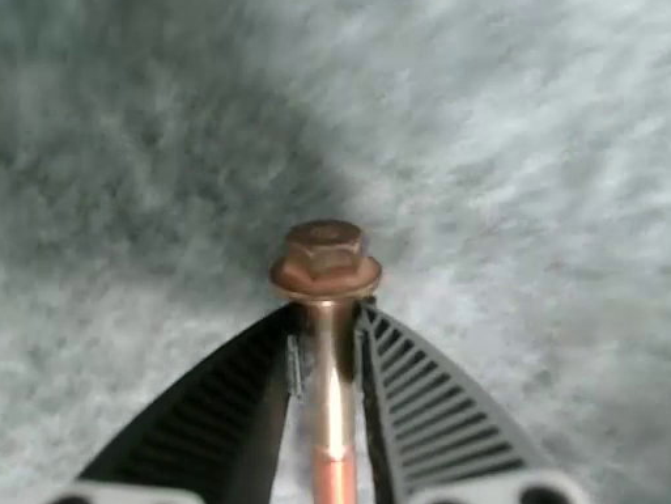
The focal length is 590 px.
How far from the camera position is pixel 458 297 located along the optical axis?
133mm

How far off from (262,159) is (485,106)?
0.05m

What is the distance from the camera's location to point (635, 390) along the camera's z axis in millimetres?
150

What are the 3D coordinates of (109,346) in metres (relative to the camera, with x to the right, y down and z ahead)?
(-0.046, 0.019, 0.120)

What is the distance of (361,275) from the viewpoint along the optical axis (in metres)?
0.11

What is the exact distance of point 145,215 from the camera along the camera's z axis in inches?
4.48

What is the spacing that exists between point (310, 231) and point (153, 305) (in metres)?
0.04

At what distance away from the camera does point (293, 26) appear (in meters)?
0.11

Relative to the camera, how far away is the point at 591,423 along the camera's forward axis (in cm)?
15.0

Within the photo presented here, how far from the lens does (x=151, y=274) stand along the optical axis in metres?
0.12

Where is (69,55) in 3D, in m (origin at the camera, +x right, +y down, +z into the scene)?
(-0.047, -0.035, 0.103)

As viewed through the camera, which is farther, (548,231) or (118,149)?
(548,231)

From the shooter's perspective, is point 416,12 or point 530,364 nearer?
point 416,12

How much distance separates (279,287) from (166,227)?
0.03 m

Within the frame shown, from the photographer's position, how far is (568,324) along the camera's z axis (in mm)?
141

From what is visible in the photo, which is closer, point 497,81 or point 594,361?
point 497,81

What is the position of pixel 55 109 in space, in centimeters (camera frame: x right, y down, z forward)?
(-5.0, -2.6, 10.5)

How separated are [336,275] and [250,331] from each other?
0.78 inches

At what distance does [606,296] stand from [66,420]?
0.403 ft

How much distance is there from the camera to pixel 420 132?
120 mm

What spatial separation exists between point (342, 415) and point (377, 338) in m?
0.02
